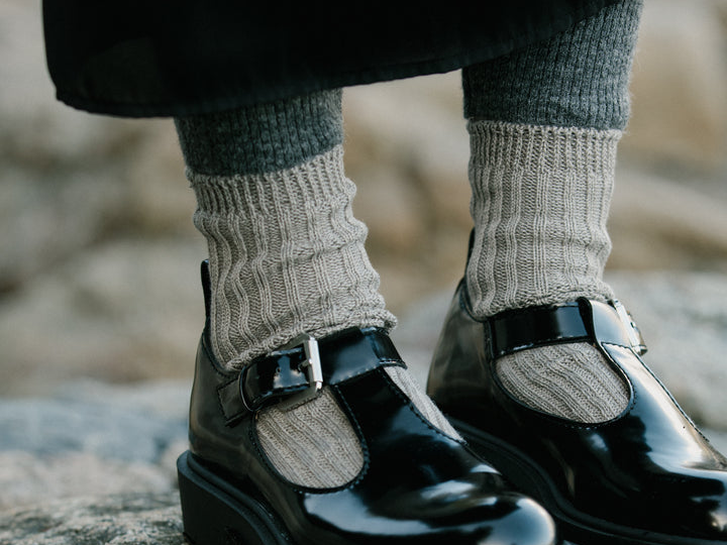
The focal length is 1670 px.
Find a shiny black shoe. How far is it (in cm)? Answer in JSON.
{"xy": [378, 520], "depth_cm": 86.9}
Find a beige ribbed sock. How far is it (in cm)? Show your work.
Position in the image: (295, 299)
Edges: (268, 174), (335, 484)
Span in pixels = √((335 - 268)² + (484 - 174)²) = 317 px
Actual span ≈ 17.7 cm
Distance = focal length · actual span / span in pixels = 1670 · 17.7 / 317 = 93.2 cm
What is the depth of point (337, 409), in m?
0.924
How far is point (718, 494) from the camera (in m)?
0.899
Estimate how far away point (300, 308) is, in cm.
93.1
